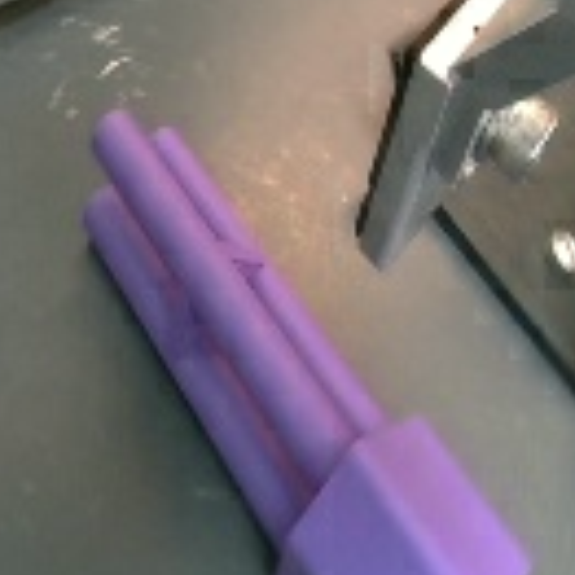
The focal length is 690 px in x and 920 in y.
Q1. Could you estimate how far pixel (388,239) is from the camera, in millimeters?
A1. 126 mm

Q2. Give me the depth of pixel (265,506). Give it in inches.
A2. 7.8 in

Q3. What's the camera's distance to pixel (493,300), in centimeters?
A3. 25.9 cm

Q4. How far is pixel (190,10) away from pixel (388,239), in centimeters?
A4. 20.0 cm

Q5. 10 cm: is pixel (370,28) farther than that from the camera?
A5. Yes

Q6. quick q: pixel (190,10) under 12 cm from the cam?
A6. No

